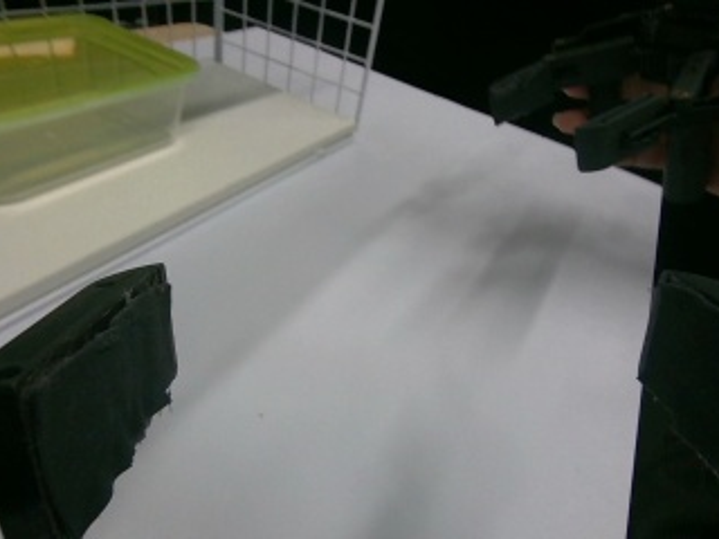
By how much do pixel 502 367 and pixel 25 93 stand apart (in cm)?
33.1

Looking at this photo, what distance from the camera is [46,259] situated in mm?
219

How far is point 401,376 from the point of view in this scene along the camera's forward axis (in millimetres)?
227

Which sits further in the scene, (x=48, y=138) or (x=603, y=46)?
(x=603, y=46)

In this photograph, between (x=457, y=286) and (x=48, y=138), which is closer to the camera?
(x=48, y=138)

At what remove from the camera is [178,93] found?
0.29m

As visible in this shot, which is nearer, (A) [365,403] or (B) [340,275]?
(A) [365,403]

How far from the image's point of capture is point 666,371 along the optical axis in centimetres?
8.3

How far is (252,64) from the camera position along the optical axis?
1.613 feet

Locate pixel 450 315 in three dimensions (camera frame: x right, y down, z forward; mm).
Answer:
(50, 25, 267)

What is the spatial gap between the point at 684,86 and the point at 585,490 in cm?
18.2

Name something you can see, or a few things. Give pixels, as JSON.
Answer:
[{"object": "green box", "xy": [21, 95]}]

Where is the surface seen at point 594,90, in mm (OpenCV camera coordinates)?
(140, -106, 288)

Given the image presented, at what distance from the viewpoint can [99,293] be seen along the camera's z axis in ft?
0.26

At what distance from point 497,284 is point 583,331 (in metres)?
0.06

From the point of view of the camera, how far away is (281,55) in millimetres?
535

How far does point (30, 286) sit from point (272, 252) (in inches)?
4.61

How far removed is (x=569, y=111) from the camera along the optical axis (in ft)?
0.98
